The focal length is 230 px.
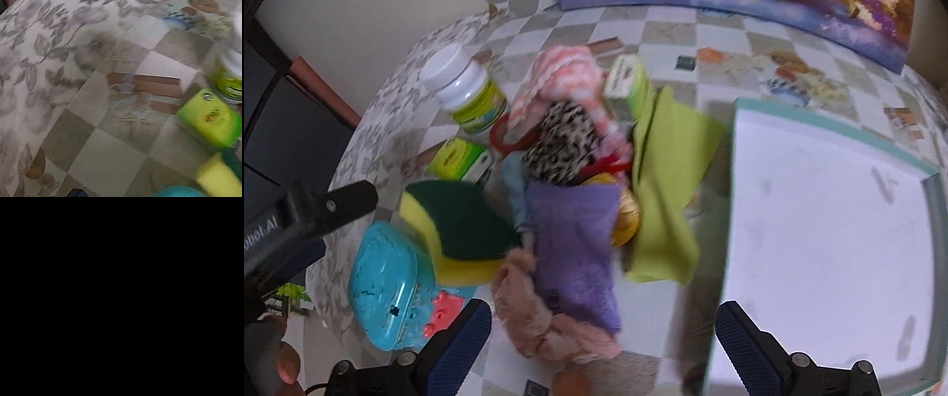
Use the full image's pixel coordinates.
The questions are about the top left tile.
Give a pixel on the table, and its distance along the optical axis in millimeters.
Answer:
[118, 145], 244 millimeters

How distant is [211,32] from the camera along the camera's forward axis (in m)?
0.305

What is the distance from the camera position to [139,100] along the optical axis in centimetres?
26.7

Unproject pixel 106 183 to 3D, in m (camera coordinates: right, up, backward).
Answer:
(-0.018, -0.087, -0.227)

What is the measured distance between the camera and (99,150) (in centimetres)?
24.5

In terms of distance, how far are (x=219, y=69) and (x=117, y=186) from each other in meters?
0.162

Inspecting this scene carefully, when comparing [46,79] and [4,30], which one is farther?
[4,30]

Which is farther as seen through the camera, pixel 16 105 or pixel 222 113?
pixel 16 105

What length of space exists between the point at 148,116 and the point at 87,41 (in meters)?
0.155

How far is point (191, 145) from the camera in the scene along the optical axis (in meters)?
0.229

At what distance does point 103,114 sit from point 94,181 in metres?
0.077

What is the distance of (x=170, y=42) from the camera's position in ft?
1.001

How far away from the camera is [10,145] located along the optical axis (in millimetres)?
271

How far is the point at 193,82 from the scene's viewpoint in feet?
0.876

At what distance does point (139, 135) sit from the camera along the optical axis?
0.246 meters

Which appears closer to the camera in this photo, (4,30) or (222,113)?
(222,113)

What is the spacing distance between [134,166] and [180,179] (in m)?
0.049

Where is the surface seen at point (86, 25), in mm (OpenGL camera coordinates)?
(-61, 117, -353)
